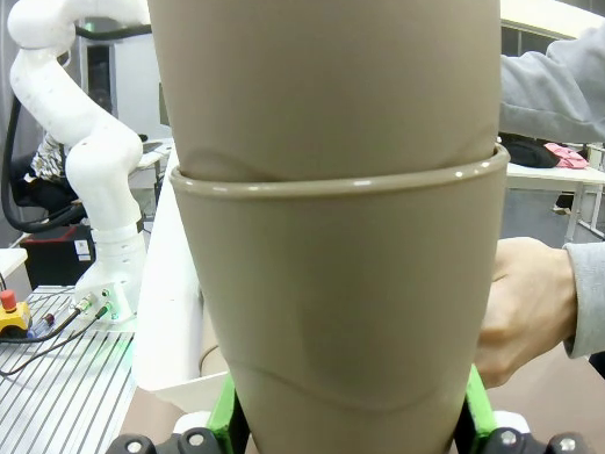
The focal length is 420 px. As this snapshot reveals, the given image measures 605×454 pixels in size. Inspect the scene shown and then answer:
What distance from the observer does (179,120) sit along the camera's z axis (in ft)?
0.226

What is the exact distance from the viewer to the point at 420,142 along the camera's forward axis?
0.060m

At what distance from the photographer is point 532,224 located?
3809 mm

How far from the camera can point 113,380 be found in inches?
26.47

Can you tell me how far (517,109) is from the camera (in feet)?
1.743

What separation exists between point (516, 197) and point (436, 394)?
4.918 metres

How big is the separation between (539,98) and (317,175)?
0.595 m

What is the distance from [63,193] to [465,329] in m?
3.060

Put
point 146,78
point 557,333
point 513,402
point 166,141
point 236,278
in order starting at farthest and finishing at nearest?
1. point 146,78
2. point 166,141
3. point 513,402
4. point 557,333
5. point 236,278

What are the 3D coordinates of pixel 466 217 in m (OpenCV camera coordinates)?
(0.028, -0.002, 0.067)

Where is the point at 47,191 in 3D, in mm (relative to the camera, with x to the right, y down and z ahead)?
(-1812, -286, 2597)

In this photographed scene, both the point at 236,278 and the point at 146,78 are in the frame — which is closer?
the point at 236,278

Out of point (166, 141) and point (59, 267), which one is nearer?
point (59, 267)

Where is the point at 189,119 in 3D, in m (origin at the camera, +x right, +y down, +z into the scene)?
(-0.019, -0.018, 0.066)

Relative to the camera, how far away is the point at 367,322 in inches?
2.79

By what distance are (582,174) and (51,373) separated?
233.5 cm

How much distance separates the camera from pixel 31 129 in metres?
3.705

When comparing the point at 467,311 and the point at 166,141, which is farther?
the point at 166,141

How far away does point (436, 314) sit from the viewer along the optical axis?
0.073 m

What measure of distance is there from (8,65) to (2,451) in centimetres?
422.2

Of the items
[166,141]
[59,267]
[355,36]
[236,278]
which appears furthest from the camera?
[166,141]

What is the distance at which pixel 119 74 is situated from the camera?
4.845 meters
